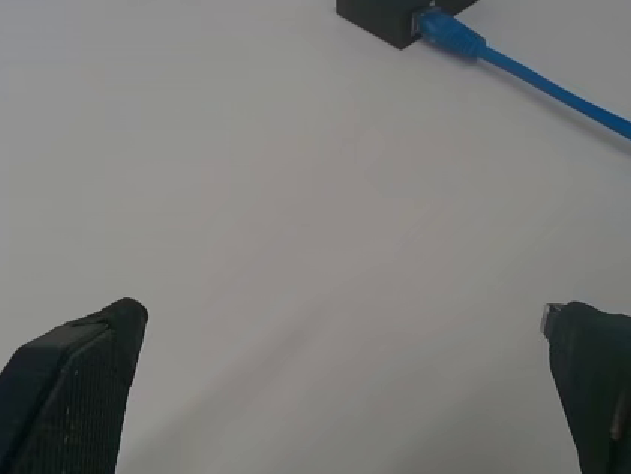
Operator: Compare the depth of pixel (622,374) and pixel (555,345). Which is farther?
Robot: pixel (555,345)
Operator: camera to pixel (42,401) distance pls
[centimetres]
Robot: 6.4 cm
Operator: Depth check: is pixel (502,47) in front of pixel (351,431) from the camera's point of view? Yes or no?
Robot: no
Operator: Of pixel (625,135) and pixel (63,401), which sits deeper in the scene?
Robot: pixel (625,135)
